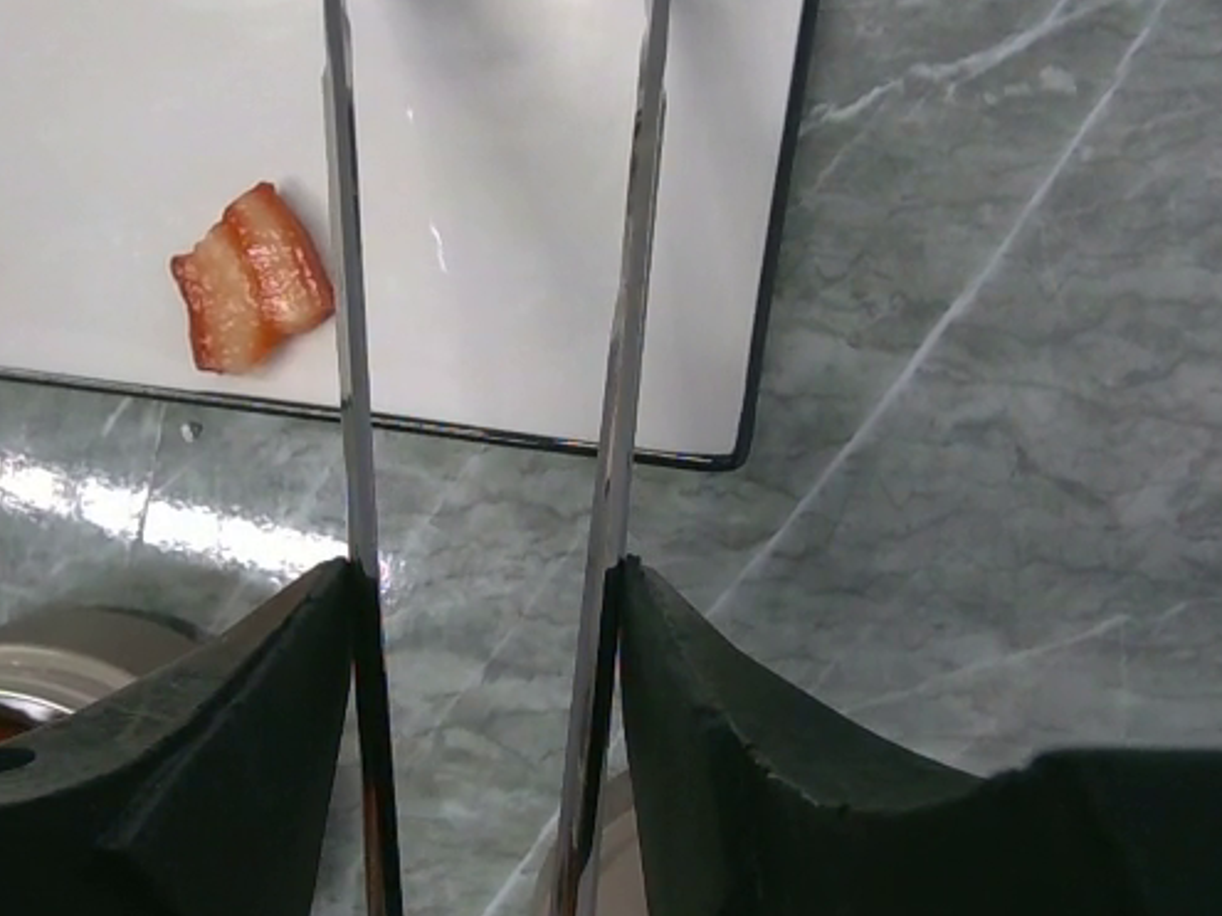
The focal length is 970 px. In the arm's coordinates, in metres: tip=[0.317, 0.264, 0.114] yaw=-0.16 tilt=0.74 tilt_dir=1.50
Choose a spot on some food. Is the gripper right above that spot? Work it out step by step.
Food: pixel (255, 285)
Going straight down, the gripper lands at: (533, 485)
Gap right in the image ≈ -0.063 m
Gap up in the image ≈ 0.050 m
Image right, in the arm's axes = (cos(yaw), sin(yaw)) = (cos(-0.16), sin(-0.16)) = (0.987, -0.159)
Image up, in the arm's axes = (-sin(yaw), cos(yaw)) = (0.159, 0.987)
Move = gap right × image right + gap up × image up = -0.063 × (0.987, -0.159) + 0.050 × (0.159, 0.987) = (-0.054, 0.059) m
New position = tip + move = (0.317, 0.264) + (-0.054, 0.059) = (0.263, 0.323) m
Distance to move = √((-0.054)² + 0.059²) = 0.080 m
Lined up (within 0.02 m)? 0.080 ≥ 0.02, so no
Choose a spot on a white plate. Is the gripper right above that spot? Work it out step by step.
White plate: pixel (107, 58)
Going straight down, the gripper lands at: (533, 485)
Gap right in the image ≈ -0.100 m
Gap up in the image ≈ 0.103 m
Image right, in the arm's axes = (cos(yaw), sin(yaw)) = (cos(-0.16), sin(-0.16)) = (0.987, -0.159)
Image up, in the arm's axes = (-sin(yaw), cos(yaw)) = (0.159, 0.987)
Move = gap right × image right + gap up × image up = -0.100 × (0.987, -0.159) + 0.103 × (0.159, 0.987) = (-0.082, 0.118) m
New position = tip + move = (0.317, 0.264) + (-0.082, 0.118) = (0.235, 0.382) m
Distance to move = √((-0.082)² + 0.118²) = 0.144 m
Lined up (within 0.02 m)? 0.144 ≥ 0.02, so no
